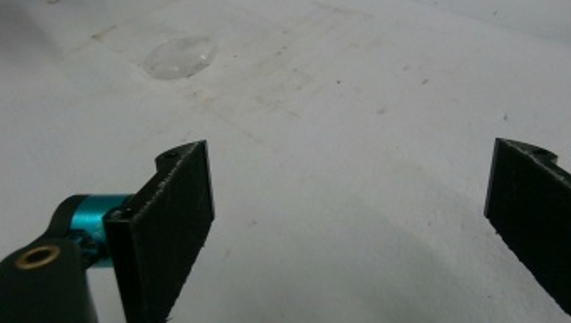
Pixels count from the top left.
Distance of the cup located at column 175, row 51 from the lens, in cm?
23.2

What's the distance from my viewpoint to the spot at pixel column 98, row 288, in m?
0.129

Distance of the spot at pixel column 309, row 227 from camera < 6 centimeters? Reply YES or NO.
NO

